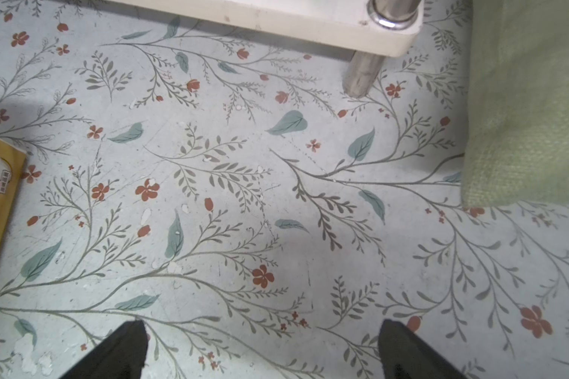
[request] If the robot picked up the pillow at (547, 89) and set it down at the floral table cover at (236, 206), would the object move farther from the camera or closer to the camera?
[reply] farther
[request] To put the pillow at (547, 89) where the floral table cover at (236, 206) is, should it go right or left in the photo?
[reply] left
[request] Answer up or down. In the frame, which way is the pillow at (547, 89) from the floral table cover at (236, 206)?
[reply] up
